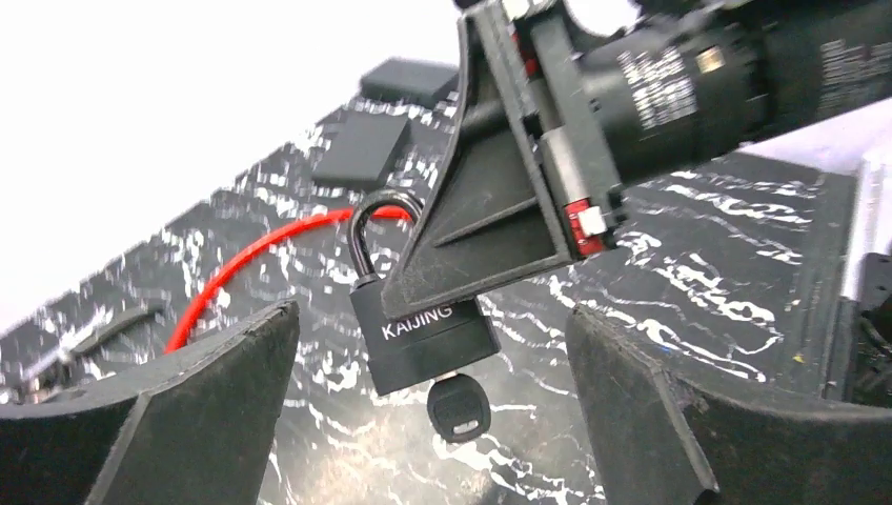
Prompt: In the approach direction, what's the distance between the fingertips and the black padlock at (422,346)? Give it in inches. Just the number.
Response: 0.4

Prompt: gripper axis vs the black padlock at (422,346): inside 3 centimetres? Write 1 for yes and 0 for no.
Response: 0

